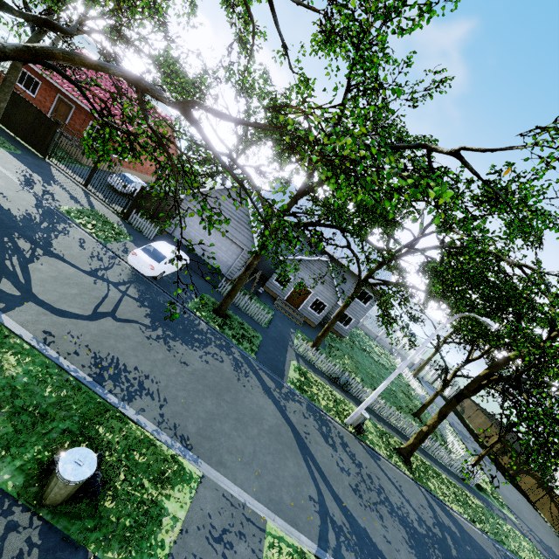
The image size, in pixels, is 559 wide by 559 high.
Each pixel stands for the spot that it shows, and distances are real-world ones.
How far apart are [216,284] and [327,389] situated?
10031mm

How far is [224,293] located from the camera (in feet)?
61.8

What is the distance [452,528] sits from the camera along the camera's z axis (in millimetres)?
13805

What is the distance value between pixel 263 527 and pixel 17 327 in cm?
895

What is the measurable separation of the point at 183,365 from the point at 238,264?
10.3 metres

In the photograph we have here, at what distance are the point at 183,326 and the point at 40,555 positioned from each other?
886cm

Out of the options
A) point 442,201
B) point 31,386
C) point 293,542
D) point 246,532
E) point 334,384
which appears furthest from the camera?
point 334,384

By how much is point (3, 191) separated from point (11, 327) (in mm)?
8993

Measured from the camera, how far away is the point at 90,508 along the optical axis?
18.5 feet

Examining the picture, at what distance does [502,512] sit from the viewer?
63.6 ft

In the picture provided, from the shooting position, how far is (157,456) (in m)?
7.51

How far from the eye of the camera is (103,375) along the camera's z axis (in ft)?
27.8

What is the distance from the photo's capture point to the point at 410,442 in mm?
16297

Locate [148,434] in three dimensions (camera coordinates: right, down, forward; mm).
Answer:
(-3676, 4336, 7816)

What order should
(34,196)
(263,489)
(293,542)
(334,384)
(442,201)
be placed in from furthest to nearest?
(334,384) > (34,196) > (263,489) > (293,542) > (442,201)

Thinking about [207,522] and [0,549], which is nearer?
[0,549]

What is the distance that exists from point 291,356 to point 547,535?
24.6m

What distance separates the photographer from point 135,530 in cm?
588

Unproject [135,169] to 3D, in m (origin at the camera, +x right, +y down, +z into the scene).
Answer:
(-14.31, -10.91, 27.83)

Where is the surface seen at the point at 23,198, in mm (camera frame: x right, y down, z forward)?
(-12282, -3871, 13391)

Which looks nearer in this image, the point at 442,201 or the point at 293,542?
the point at 442,201

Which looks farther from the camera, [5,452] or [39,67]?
[39,67]

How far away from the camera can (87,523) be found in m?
5.49
